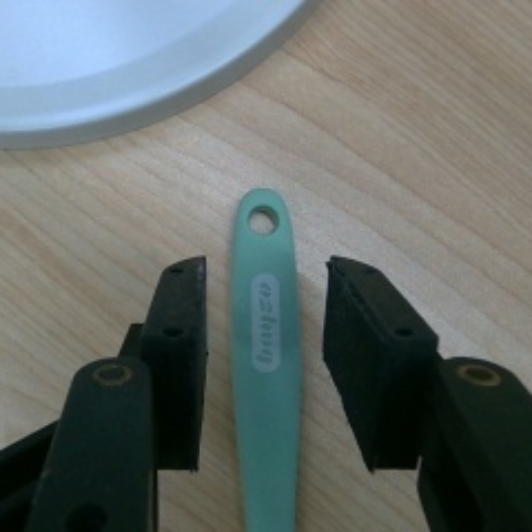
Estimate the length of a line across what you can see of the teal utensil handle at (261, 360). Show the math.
Physical size: about 1.7 cm
Edges: (234, 362), (300, 358)
Apparent size = sqrt((300 - 234)^2 + (362 - 358)^2) = 66 px
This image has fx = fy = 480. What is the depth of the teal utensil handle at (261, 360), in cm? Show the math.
Depth = focal length * physical size / apparent size = 480 * 1.7 / 66 = 12.4 cm
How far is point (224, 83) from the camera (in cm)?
12.9
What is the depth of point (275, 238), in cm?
12.3
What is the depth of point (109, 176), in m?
0.131
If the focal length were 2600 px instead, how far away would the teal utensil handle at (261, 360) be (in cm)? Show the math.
Depth = focal length * physical size / apparent size = 2600 * 1.7 / 66 = 67.0 cm
